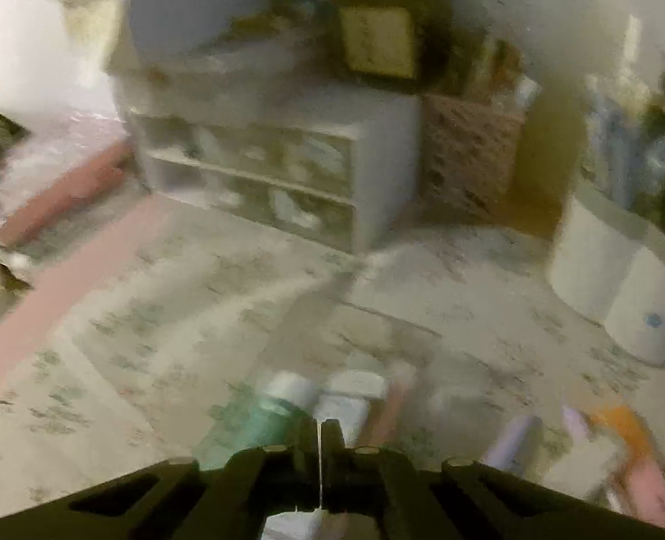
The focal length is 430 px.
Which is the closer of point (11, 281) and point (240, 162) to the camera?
point (240, 162)

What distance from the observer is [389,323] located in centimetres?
26.2

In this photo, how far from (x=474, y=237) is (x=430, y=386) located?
12.1cm

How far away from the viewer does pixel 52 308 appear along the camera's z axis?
0.965ft

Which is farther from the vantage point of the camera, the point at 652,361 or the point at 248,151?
the point at 248,151

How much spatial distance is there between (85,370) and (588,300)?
1.099 ft

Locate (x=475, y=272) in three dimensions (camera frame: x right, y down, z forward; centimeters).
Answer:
(9.9, 0.0, 29.0)

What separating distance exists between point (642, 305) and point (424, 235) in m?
0.159

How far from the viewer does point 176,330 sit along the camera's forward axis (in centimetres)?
26.5

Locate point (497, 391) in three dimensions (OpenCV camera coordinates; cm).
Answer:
(9.3, 6.6, 22.4)

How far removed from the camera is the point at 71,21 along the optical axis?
0.778 feet

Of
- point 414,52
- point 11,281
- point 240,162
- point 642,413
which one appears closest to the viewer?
point 642,413

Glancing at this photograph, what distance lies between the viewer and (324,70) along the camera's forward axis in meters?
0.310

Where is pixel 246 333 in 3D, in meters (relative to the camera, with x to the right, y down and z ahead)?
(-0.053, 0.039, 0.258)

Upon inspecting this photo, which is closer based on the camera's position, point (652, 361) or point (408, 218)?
point (652, 361)

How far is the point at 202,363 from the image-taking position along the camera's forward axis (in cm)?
24.4

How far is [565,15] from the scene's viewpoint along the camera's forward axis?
25.0 cm

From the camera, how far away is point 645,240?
0.195 m

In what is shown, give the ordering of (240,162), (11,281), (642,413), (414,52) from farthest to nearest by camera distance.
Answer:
(11,281), (240,162), (414,52), (642,413)

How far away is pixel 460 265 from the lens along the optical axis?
0.293m

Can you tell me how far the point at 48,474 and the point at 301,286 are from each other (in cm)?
20.4

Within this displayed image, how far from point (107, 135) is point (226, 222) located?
0.326 meters

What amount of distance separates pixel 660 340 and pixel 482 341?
0.120 m
